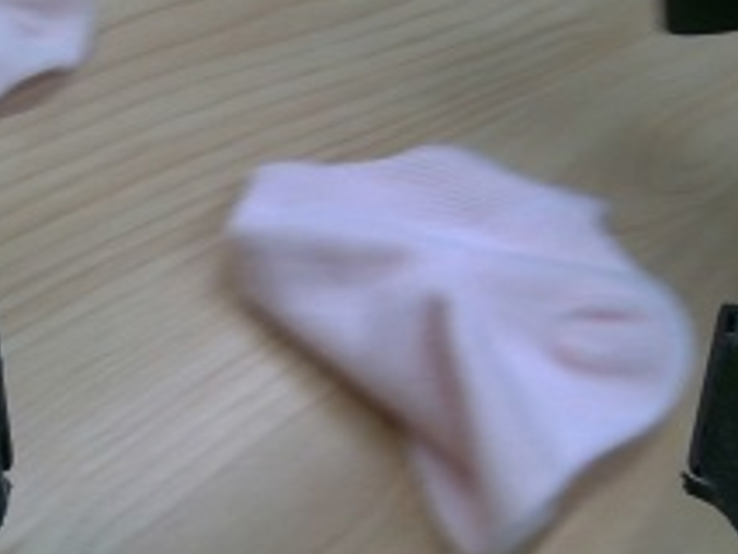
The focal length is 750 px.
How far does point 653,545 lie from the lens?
0.15 metres

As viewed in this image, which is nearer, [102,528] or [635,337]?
[102,528]

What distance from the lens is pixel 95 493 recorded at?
0.394 feet

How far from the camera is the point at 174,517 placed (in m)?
0.12

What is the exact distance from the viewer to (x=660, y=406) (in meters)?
0.17

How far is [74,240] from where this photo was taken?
0.497 feet

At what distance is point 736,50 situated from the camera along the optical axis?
0.32 metres

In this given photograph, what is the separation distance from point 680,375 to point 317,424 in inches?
3.41

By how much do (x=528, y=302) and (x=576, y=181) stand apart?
0.07 meters

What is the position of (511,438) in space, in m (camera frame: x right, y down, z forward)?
(0.026, 0.031, 0.145)

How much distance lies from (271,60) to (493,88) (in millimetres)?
71

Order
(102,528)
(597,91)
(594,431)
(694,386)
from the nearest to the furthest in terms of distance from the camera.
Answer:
(102,528), (594,431), (694,386), (597,91)

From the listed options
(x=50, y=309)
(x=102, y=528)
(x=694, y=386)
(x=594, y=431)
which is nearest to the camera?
(x=102, y=528)

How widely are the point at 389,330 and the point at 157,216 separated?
5.7cm

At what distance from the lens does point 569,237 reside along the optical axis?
7.61 inches

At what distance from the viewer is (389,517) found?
137 mm

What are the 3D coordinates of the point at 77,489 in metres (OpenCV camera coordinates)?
(-0.049, 0.036, 0.119)

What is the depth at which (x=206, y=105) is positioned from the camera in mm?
192

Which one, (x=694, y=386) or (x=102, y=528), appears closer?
(x=102, y=528)

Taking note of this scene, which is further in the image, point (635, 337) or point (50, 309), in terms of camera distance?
point (635, 337)

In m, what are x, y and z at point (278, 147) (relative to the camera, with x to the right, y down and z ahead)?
(-0.023, -0.033, 0.191)

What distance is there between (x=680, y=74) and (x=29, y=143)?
228mm

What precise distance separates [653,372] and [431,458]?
0.193 feet
